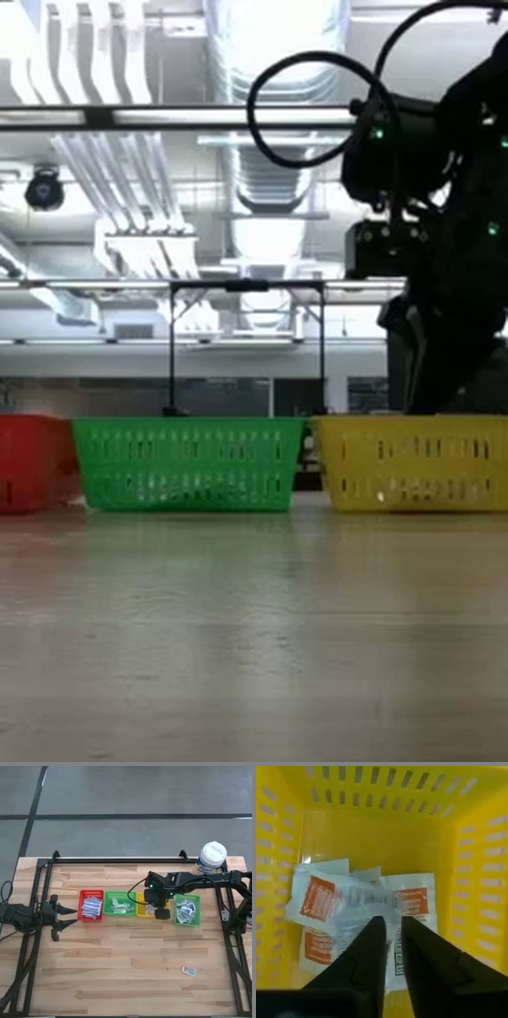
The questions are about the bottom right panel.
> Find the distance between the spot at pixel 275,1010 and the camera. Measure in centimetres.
around 3.4 centimetres
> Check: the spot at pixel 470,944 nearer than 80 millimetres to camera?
no
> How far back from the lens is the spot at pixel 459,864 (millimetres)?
around 155 millimetres
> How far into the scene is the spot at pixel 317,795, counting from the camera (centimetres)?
around 13.8 centimetres
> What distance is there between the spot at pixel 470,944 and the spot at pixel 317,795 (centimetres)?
around 10.5 centimetres
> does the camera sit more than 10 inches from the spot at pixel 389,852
no
